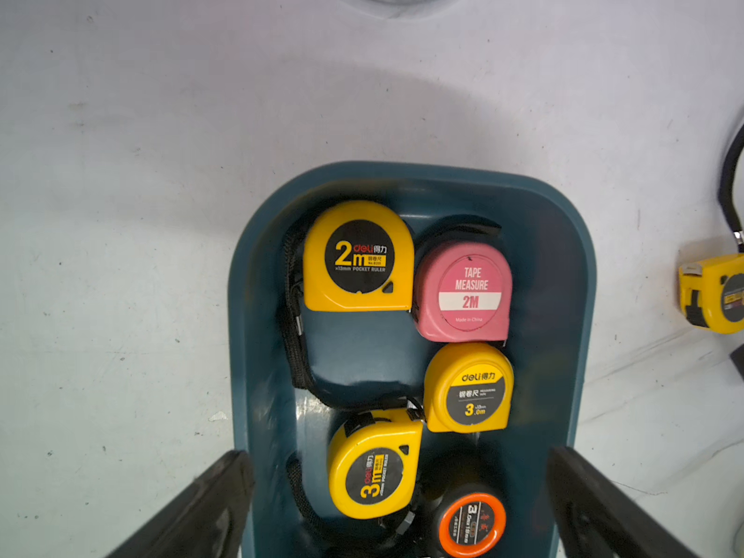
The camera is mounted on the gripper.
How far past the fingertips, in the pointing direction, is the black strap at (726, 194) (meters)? Estimated 0.183 meters.
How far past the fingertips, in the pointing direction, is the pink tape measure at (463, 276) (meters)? Estimated 0.101 meters.
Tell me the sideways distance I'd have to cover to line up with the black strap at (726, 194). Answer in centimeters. Just about 26.3 centimeters right.
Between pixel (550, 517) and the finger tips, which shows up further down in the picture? Pixel (550, 517) is further down in the picture.
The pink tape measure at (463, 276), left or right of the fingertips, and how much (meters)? Just about 0.045 meters right.
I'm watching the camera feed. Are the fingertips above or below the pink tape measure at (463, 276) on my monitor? In the picture, the fingertips are below the pink tape measure at (463, 276).
